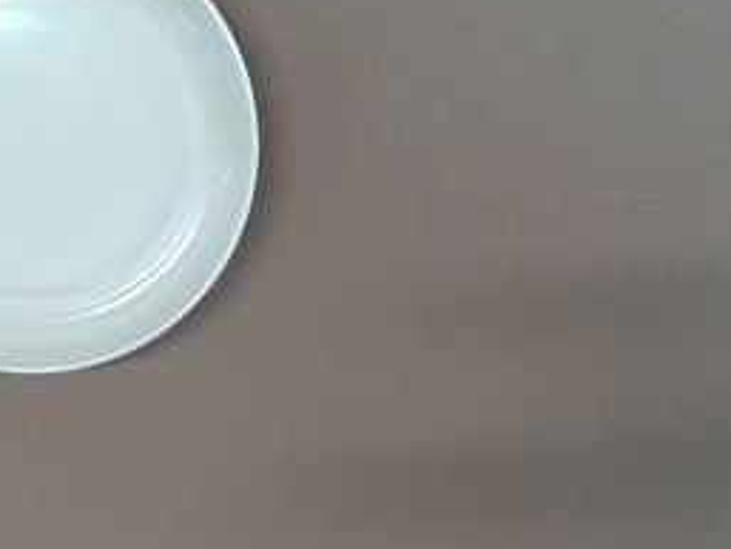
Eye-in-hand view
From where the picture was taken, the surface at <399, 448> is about 21 in away.
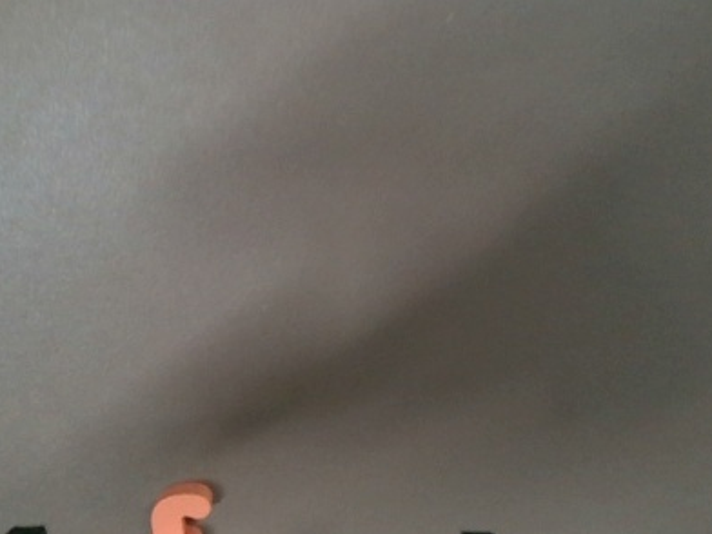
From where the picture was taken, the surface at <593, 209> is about 8 in away.
